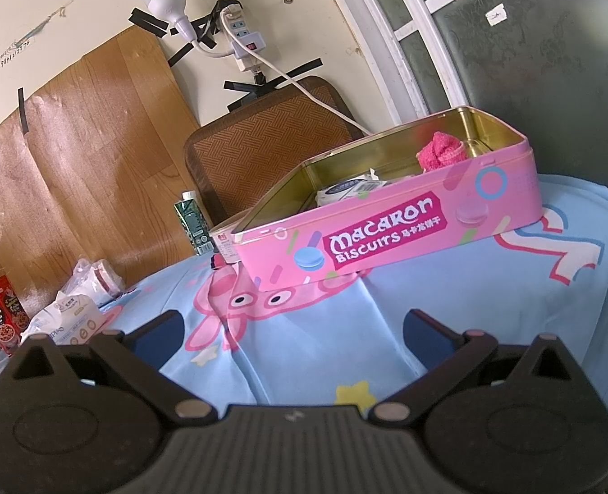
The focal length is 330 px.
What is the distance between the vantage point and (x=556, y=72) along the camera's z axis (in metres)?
0.256

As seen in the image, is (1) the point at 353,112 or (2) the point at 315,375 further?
(1) the point at 353,112

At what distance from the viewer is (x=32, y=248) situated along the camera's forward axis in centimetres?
64.9

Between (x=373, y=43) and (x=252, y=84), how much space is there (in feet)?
0.925

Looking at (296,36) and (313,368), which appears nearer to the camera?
(313,368)

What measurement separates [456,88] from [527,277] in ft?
1.226

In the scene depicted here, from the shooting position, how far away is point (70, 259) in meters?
0.677

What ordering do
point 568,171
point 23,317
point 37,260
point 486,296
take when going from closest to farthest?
1. point 486,296
2. point 568,171
3. point 23,317
4. point 37,260

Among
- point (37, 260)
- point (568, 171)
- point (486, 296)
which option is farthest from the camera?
point (37, 260)

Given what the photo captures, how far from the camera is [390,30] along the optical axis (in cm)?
58.1

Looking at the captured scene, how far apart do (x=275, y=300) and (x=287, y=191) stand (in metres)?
0.205

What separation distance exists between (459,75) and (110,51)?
2.304ft

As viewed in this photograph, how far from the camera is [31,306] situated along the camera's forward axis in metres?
0.683

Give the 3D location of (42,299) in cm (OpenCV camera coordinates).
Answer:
(-69.1, 15.0, 68.6)

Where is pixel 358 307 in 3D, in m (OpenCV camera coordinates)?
(0.041, 0.046, 0.250)

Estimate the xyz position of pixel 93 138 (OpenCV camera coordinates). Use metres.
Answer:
(-0.462, -0.234, 0.603)

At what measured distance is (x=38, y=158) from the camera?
590 mm

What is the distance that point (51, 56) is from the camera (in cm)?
52.9

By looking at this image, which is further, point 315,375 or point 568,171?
point 568,171

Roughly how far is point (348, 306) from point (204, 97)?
0.579m

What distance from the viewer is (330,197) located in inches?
19.25

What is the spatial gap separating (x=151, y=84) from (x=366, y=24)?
1.576ft

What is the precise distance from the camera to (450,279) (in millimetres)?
234
